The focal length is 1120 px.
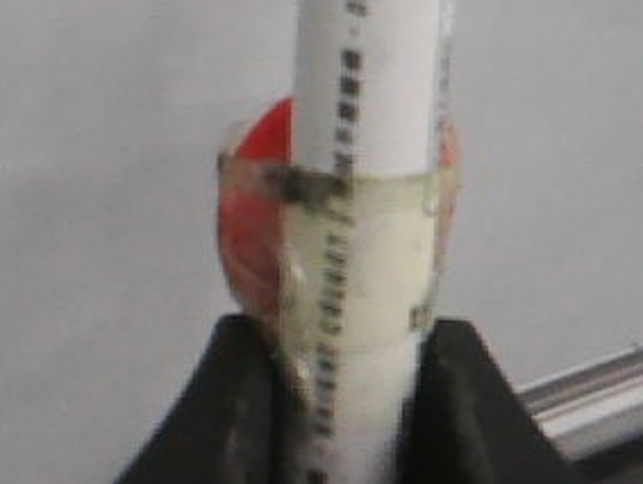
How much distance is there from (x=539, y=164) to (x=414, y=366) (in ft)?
0.313

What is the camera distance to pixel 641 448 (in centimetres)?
25.2

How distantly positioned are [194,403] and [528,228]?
0.370 feet

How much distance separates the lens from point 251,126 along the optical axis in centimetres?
11.4

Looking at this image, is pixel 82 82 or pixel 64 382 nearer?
pixel 82 82

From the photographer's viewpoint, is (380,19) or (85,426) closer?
(380,19)

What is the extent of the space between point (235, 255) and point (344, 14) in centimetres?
2.9

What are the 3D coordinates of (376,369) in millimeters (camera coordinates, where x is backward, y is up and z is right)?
(-104, -11, 5)

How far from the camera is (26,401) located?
6.57 inches

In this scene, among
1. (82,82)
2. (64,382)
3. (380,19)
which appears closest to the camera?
(380,19)

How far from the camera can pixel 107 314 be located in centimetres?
16.5

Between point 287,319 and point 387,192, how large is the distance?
0.016 metres

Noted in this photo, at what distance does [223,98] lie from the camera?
6.09 inches

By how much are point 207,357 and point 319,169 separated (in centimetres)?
2.0

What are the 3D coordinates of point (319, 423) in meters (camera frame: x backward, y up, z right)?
(-0.105, -0.016, 0.000)

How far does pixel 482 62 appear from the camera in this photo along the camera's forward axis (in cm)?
17.3

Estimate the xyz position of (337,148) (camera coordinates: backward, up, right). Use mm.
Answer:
(-97, 8, 1)

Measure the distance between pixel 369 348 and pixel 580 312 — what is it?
121 millimetres

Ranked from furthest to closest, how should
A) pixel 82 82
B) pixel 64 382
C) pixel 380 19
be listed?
pixel 64 382, pixel 82 82, pixel 380 19

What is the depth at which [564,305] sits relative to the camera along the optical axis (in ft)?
0.696

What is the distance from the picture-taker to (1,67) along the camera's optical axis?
138 millimetres

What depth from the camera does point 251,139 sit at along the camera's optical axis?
0.368 feet
